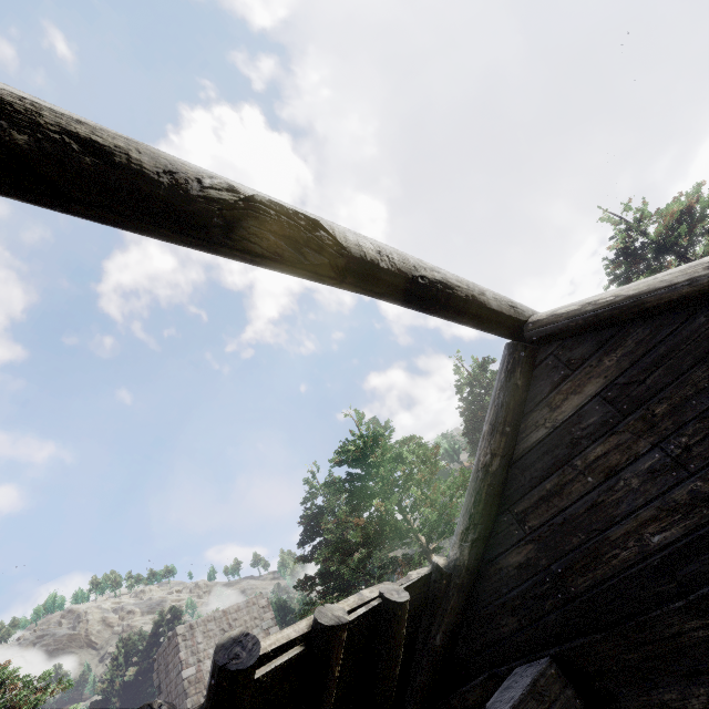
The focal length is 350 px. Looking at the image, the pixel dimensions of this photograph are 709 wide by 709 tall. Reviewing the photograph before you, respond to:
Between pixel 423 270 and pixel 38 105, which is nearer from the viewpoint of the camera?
pixel 38 105

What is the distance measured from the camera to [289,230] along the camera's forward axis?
7.30 feet

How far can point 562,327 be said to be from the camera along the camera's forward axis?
12.1 feet

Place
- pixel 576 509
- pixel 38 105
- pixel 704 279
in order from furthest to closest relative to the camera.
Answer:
1. pixel 576 509
2. pixel 704 279
3. pixel 38 105

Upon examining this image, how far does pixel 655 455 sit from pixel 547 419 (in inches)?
35.1

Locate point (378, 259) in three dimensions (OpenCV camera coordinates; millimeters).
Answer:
(174, -693, 2594)

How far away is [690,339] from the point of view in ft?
9.87

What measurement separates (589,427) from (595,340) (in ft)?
2.80

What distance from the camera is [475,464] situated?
4.09 m

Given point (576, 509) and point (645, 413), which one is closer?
point (645, 413)

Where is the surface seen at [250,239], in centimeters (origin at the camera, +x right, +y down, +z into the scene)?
(-61, -68, 210)

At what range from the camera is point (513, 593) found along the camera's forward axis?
3.65m

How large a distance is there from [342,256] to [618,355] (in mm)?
2835

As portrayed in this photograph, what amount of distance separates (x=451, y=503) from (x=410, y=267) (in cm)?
961

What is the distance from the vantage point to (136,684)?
44.3 m

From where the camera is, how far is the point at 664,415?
3045 mm

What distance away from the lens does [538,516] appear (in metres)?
3.61

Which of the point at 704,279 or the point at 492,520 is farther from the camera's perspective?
the point at 492,520

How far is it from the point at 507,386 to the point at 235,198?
130 inches

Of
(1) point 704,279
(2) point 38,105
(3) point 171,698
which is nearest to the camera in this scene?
(2) point 38,105

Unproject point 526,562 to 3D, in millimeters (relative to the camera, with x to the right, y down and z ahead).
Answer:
(1757, 2118, 3615)

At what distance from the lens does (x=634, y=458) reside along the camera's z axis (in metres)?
3.14

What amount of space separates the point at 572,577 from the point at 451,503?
7.68 meters
